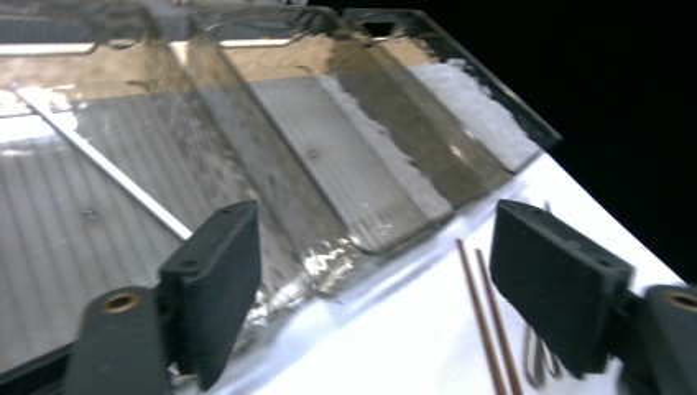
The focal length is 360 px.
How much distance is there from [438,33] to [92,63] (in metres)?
0.405

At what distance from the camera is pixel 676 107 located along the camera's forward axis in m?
0.812

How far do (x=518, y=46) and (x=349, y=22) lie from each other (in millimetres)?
737

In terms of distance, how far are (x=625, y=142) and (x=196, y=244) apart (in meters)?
1.101

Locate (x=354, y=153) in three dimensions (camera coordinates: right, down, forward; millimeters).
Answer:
(6, -46, 375)

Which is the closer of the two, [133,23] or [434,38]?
[133,23]

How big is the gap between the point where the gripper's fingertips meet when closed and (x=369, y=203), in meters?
0.228

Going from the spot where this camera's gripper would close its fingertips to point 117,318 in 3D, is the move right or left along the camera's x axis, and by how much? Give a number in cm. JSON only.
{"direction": "left", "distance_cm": 4.8}

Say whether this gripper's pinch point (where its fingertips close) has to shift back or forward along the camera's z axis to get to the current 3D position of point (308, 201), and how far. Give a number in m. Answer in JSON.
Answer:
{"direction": "forward", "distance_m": 0.124}

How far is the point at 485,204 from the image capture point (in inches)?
16.49

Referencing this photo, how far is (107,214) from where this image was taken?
0.776 ft

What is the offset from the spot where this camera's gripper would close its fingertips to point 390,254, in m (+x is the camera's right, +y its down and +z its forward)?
(0.017, 0.029, 0.116)

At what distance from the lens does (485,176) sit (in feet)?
1.140

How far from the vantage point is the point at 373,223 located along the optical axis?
33.0cm

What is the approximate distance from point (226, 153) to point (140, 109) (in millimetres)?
129

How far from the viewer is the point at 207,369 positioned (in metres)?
0.070

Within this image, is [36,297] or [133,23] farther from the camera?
[133,23]

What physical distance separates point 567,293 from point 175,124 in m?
0.291

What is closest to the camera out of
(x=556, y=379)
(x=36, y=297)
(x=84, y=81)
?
(x=36, y=297)

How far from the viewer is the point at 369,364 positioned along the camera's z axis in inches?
9.91

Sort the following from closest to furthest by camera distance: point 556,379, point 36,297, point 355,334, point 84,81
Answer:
1. point 36,297
2. point 355,334
3. point 84,81
4. point 556,379

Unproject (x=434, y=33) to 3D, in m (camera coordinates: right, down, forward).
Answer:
(0.120, -0.227, 0.492)

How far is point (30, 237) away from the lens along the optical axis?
0.211 meters

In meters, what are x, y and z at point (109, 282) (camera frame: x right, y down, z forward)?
(-0.144, 0.051, 0.214)

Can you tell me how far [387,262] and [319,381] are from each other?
0.352 feet

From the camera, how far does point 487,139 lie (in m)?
0.486
